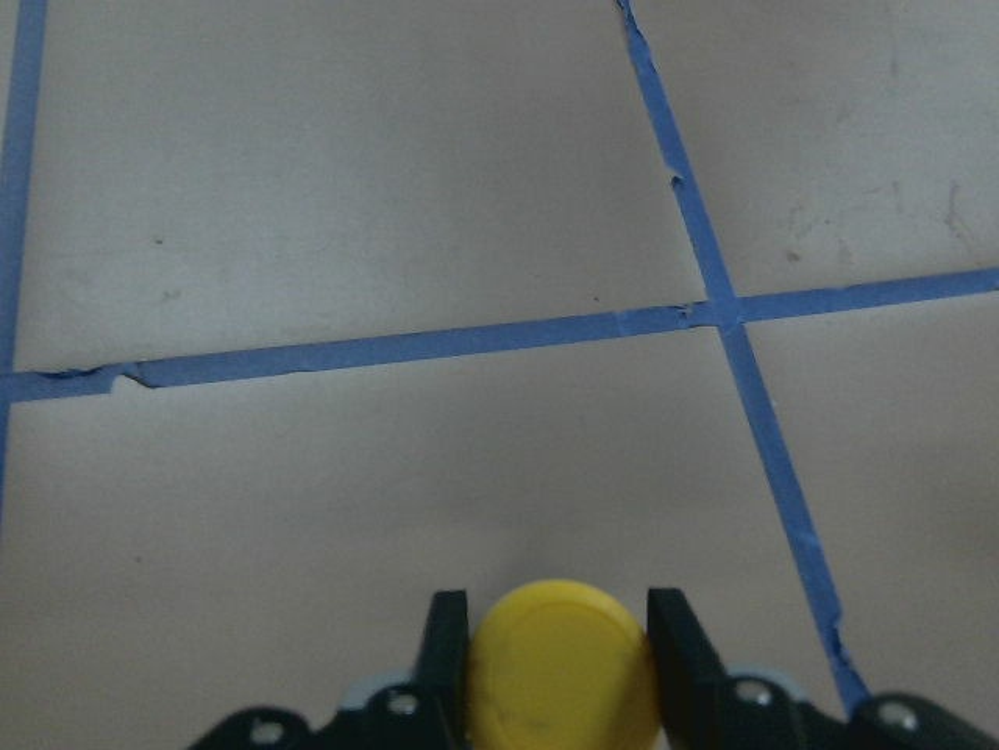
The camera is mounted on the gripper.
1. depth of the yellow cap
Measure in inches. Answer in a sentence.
Seen from the camera, the yellow cap lies at a depth of 5.5 inches.
